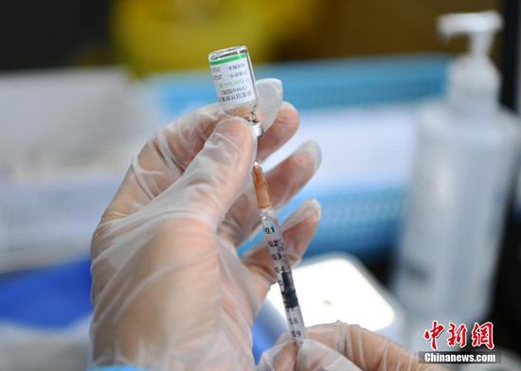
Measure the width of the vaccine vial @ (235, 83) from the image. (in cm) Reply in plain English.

I'd say 1.7cm.

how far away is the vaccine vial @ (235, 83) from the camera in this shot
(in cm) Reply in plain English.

Close to 37.4cm.

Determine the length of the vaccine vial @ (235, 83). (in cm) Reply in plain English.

About 3.8cm, I think.

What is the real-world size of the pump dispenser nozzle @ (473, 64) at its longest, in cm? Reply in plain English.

Somewhere around 6.3cm.

